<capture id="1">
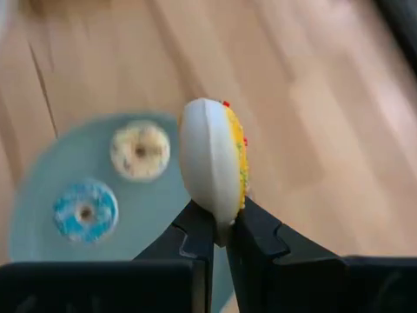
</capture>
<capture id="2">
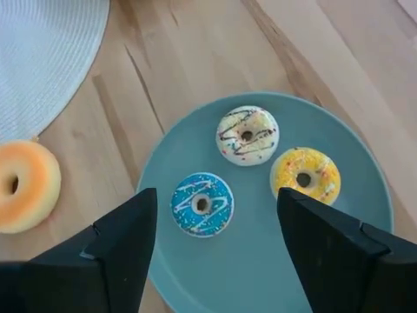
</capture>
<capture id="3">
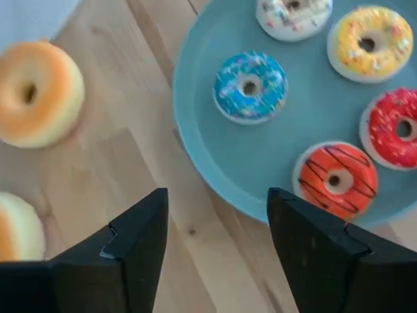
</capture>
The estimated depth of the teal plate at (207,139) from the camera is 20.4 centimetres.
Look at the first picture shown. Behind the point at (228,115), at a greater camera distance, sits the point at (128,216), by 14.1 centimetres.
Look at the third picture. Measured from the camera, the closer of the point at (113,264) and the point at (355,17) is the point at (113,264).
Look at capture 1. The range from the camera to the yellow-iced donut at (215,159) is 8.5 centimetres.
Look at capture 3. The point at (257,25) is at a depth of 20.3 centimetres.
